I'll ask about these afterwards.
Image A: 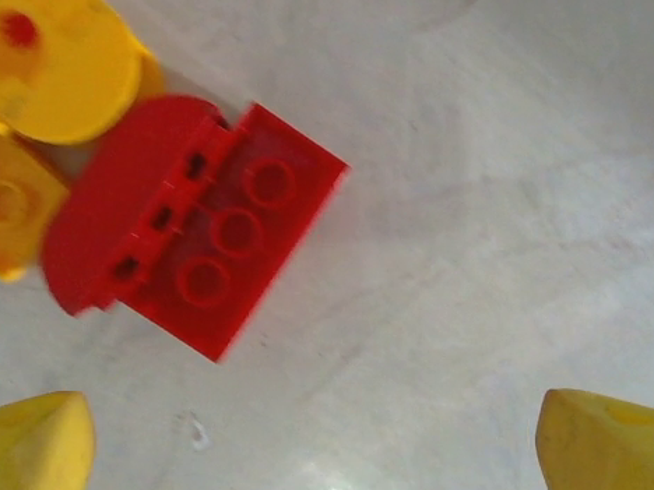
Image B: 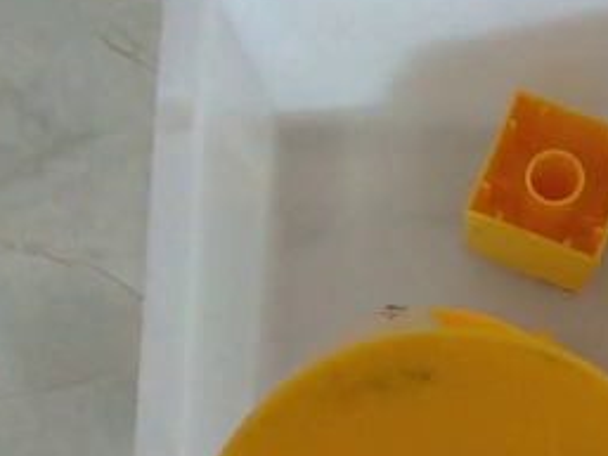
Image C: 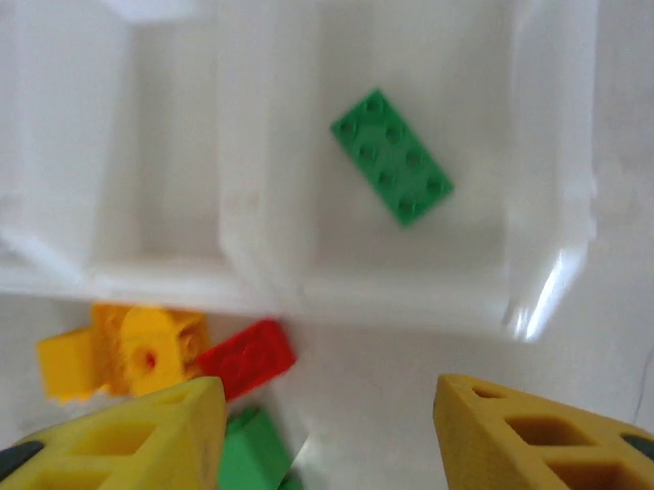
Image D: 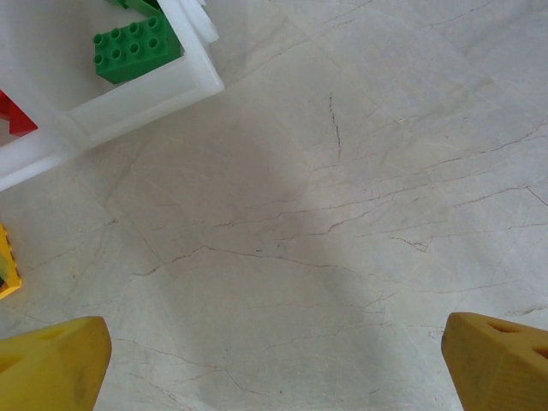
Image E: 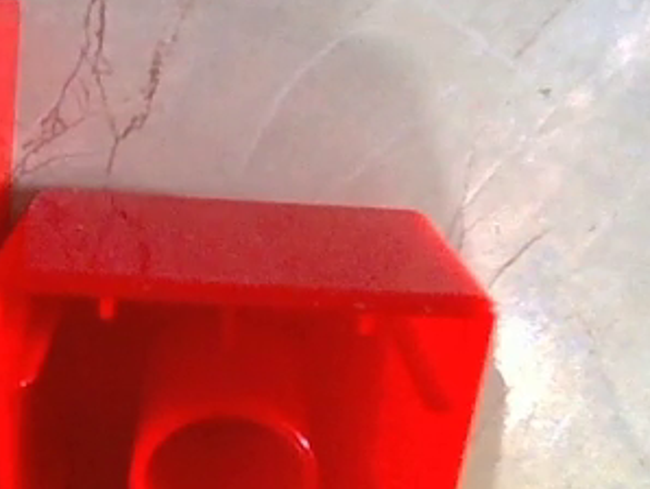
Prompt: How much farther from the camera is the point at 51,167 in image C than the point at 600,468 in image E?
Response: 111 millimeters

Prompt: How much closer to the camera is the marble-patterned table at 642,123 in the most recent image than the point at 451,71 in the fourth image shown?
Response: 124 millimeters

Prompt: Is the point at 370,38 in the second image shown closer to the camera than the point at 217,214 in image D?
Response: yes

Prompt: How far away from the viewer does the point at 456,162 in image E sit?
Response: 76 millimeters

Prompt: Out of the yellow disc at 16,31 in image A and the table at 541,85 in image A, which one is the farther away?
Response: the table

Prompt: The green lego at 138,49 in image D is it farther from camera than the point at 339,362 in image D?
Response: yes

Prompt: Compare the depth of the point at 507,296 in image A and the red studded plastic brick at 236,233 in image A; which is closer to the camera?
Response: the red studded plastic brick at 236,233 in image A

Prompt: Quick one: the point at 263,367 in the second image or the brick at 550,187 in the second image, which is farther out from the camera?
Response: the point at 263,367 in the second image

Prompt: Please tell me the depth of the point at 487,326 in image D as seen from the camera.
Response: 79 millimeters

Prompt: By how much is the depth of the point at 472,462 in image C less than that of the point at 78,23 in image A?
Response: 56 millimeters

